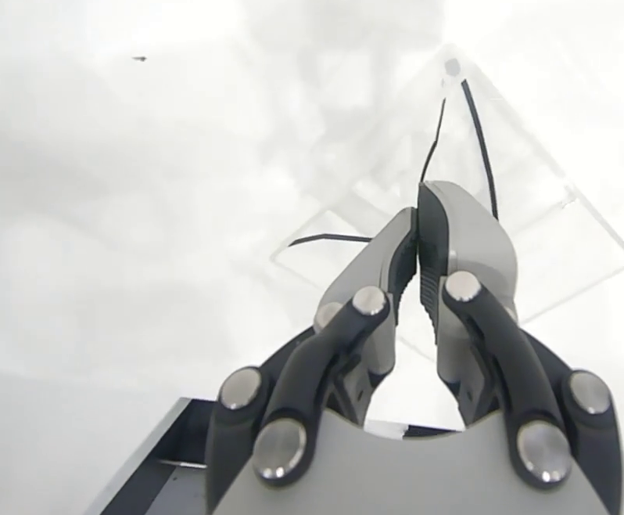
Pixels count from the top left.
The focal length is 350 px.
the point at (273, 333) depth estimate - 23.3 centimetres
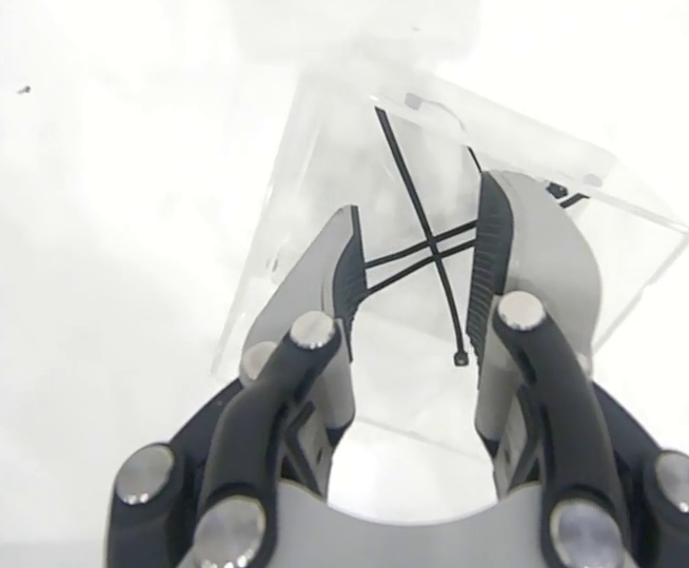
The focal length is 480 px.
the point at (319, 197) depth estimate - 15.3 centimetres
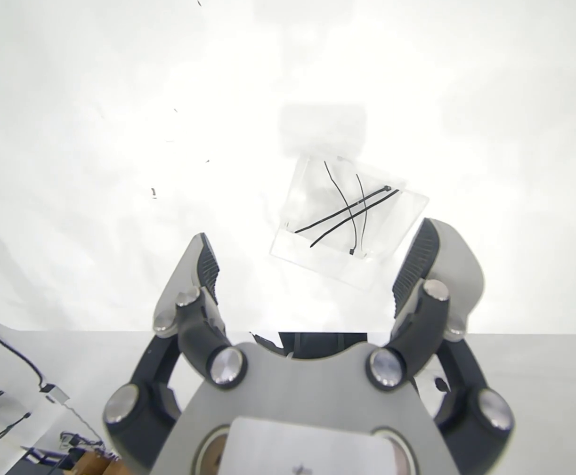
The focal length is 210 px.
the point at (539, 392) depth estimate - 107.6 centimetres
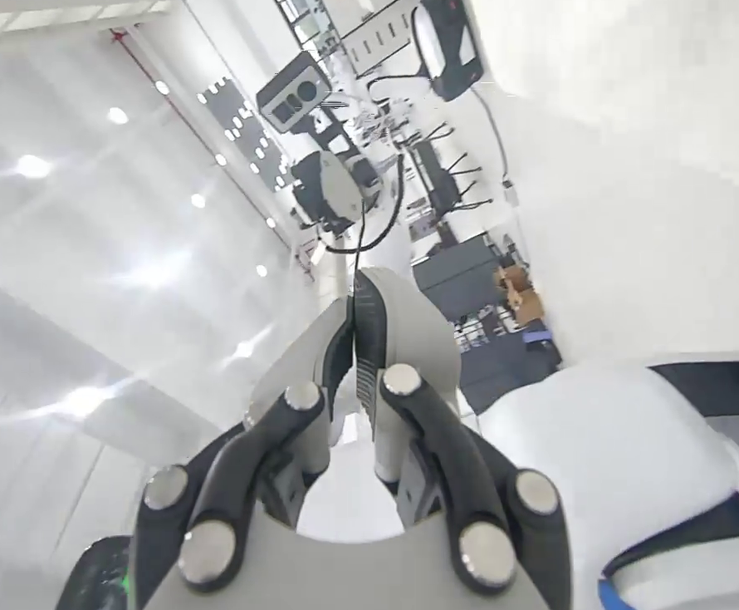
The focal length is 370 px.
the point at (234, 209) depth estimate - 711.2 centimetres
